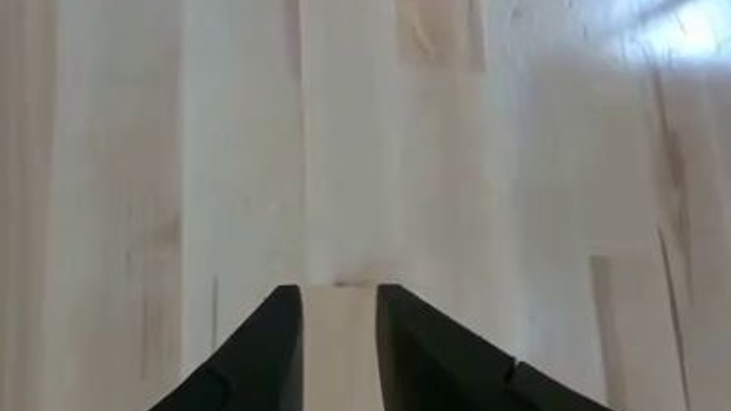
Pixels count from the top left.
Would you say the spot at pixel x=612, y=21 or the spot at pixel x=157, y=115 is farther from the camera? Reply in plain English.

The spot at pixel x=612, y=21 is deeper.

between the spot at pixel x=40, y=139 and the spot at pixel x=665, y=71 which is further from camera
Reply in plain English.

The spot at pixel x=665, y=71 is deeper.

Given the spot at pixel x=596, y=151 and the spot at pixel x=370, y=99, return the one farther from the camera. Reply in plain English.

The spot at pixel x=596, y=151 lies farther out.

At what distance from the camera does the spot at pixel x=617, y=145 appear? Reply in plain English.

30.5 centimetres.

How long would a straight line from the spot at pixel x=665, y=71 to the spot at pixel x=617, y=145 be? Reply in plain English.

That's roughly 5.7 centimetres.

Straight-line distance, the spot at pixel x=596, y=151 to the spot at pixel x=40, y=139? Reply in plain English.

Just about 23.7 centimetres.

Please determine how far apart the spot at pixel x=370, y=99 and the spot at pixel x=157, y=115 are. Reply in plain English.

About 8.5 centimetres, straight-line.

